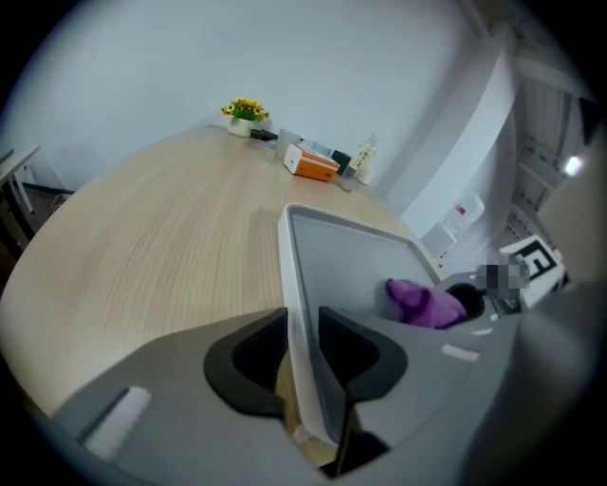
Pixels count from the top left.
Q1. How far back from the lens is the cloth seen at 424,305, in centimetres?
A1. Around 12 centimetres.

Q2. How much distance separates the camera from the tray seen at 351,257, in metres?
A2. Around 0.21 metres.

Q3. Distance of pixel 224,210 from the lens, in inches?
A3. Around 7 inches.

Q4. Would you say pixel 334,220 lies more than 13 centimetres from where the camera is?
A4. Yes.

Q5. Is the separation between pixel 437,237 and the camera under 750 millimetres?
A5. No.

